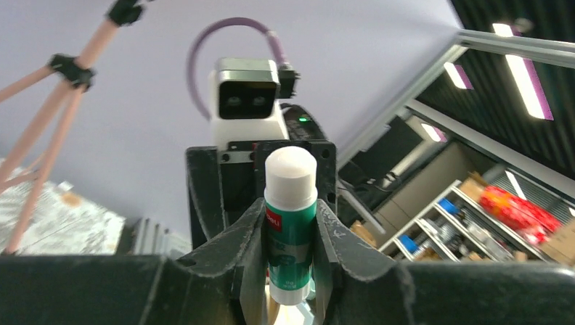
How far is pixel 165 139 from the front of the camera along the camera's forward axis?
75.5cm

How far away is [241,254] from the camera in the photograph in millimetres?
81

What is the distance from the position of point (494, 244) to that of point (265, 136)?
13.029 ft

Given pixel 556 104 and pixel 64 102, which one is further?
pixel 556 104

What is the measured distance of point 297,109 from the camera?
1.075 ft

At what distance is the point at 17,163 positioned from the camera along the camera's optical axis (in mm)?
522

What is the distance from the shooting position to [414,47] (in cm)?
81.0

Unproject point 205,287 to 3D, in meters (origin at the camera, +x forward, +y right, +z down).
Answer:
(0.046, -0.012, 0.018)

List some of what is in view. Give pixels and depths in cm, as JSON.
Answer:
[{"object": "stick", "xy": [291, 220], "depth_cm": 11.2}]

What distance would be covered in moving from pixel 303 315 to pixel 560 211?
3.926 metres

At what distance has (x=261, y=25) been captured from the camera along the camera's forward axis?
69.1cm

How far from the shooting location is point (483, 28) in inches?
108.67

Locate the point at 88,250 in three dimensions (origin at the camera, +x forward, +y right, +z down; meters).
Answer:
(0.629, -0.400, 0.178)

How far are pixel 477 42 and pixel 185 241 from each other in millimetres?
929

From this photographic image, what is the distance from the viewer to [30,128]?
49.9 cm

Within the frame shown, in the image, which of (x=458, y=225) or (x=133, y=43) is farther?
(x=458, y=225)

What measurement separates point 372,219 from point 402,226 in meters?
3.693

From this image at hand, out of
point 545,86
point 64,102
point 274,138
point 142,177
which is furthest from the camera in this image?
point 545,86
